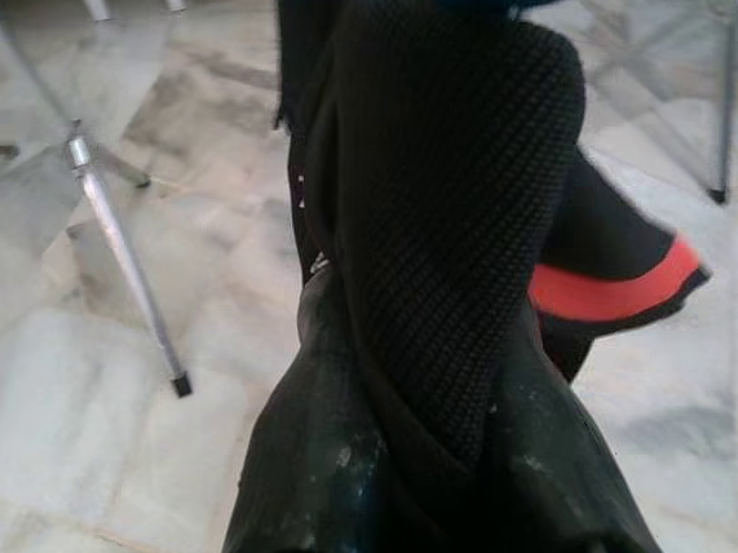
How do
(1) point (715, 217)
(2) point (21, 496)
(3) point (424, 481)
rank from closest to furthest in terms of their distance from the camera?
(3) point (424, 481)
(2) point (21, 496)
(1) point (715, 217)

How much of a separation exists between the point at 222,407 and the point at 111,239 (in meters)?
0.282

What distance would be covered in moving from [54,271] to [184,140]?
14.23 inches

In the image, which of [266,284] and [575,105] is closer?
[575,105]

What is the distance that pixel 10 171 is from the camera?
3.229 ft

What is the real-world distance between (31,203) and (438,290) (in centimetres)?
109.1

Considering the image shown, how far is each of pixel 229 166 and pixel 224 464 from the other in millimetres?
566

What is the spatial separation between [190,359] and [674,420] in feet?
2.430

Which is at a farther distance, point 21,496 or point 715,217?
point 715,217

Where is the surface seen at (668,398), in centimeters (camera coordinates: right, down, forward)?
(46.5, 18.9, 80.0)

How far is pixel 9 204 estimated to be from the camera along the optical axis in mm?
936

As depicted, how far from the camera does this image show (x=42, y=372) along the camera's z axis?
77.6 centimetres

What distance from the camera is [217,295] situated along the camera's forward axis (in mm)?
855

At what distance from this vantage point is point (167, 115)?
109.3 centimetres

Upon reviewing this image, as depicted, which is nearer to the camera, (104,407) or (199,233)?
(104,407)

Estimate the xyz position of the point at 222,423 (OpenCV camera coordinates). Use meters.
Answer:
(-0.209, 0.211, 0.745)

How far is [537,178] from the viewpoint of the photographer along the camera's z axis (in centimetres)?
5.7

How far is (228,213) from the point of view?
3.101ft

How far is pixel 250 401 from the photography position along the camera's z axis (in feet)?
2.502

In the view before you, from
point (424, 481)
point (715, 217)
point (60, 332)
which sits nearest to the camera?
point (424, 481)

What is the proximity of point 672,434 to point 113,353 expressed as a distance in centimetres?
85.5

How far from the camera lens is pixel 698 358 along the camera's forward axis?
83.7 cm

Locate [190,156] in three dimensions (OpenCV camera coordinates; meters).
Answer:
(-0.354, -0.237, 1.025)
